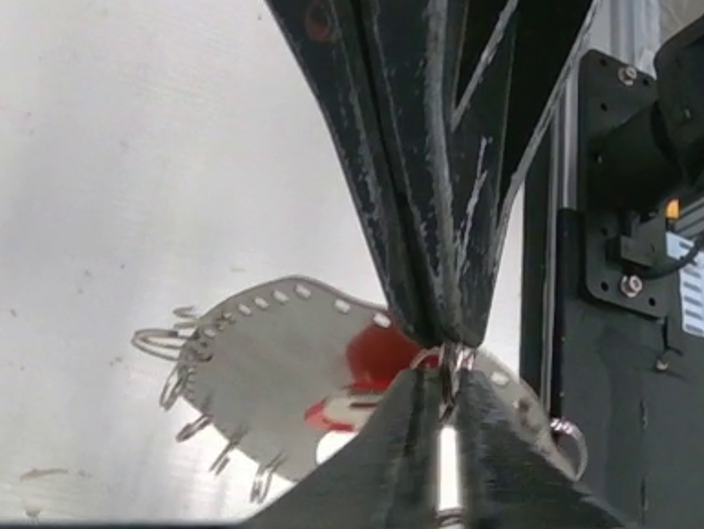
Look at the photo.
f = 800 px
- Which one's nearer, the point at column 240, row 11 or the point at column 127, row 178?
- the point at column 127, row 178
- Estimate how far from the lens the point at column 194, row 465 is.
- about 36.5 centimetres
- What's the length of the vector from the point at column 412, row 442 to the point at column 703, row 405?
- about 45.3 centimetres
- Which of the point at column 160, row 317 and the point at column 688, row 286 is at the front, depth-wise?
- the point at column 160, row 317
- how far the point at column 160, row 317 from the point at column 194, row 465
- about 7.0 centimetres
- Who's farther from the camera here, the point at column 703, row 405 or the point at column 412, row 442?
- the point at column 703, row 405
- How far is the point at column 240, row 11 from the point at column 688, row 286?
- about 33.9 centimetres
